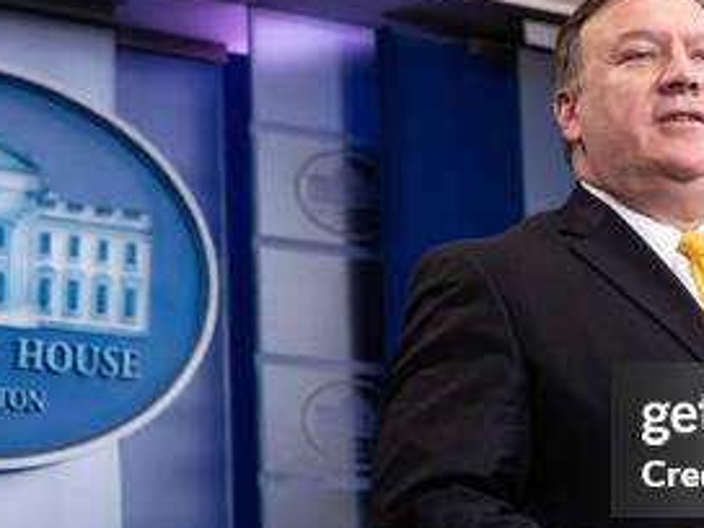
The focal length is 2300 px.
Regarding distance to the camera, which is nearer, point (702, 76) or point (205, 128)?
point (702, 76)

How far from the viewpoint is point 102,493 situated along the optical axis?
177 inches

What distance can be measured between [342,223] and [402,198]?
0.14 metres

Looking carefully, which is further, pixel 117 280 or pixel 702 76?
pixel 117 280

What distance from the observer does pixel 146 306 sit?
15.1 ft

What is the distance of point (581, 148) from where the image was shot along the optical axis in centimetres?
212

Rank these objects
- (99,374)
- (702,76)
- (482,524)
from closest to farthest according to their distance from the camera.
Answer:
(482,524)
(702,76)
(99,374)

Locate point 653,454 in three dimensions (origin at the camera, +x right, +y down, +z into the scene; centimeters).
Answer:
(19, 12, 146)

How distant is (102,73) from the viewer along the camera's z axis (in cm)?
471

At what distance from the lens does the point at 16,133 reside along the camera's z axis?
453cm

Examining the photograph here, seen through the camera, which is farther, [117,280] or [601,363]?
[117,280]

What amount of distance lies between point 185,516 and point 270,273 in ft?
1.74

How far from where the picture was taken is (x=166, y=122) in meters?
4.87

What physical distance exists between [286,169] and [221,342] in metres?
0.39

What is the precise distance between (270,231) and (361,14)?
1.75ft

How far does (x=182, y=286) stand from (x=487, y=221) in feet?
2.34

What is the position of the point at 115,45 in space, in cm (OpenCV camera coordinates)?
(-49, -45, 477)

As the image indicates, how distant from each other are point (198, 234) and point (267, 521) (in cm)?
60

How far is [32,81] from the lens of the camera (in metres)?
4.56

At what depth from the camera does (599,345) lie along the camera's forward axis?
73.8 inches

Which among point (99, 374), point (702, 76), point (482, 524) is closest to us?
point (482, 524)

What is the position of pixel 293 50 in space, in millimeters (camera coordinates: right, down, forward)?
(-125, -458, 4942)

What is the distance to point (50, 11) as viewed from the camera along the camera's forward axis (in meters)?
4.65
